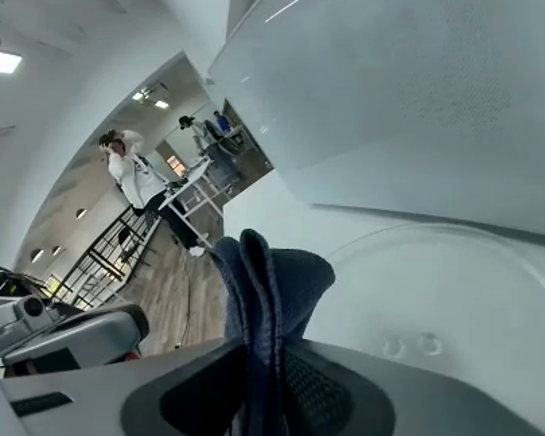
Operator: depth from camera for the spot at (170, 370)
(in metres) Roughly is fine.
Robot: 0.06 metres from the camera.
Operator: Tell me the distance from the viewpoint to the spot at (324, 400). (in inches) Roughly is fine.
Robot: Roughly 2 inches from the viewpoint.
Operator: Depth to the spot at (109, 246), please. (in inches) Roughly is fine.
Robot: Roughly 138 inches from the viewpoint.
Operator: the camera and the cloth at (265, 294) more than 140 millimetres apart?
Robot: No.
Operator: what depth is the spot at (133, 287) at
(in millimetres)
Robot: Maybe 2839 millimetres.
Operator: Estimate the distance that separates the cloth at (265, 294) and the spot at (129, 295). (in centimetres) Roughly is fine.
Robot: They're about 369 centimetres apart.
